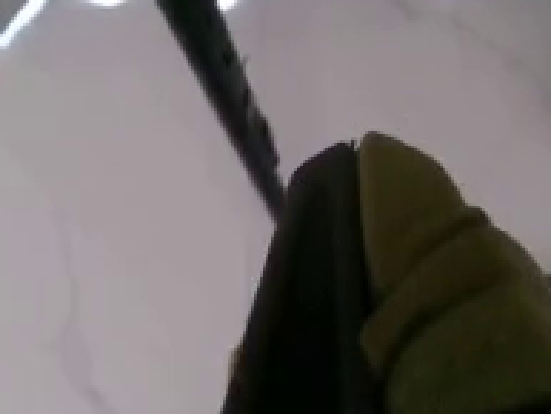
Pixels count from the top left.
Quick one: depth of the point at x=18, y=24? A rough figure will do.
About 5 ft
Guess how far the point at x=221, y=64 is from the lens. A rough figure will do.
About 2 ft
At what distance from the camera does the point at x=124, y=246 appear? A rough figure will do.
About 5 ft
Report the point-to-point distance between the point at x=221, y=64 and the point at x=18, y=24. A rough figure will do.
About 3 ft
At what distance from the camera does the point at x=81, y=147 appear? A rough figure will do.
About 5 ft
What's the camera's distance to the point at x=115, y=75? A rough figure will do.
About 5 ft
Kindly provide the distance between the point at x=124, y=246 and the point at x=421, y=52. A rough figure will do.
About 2 ft
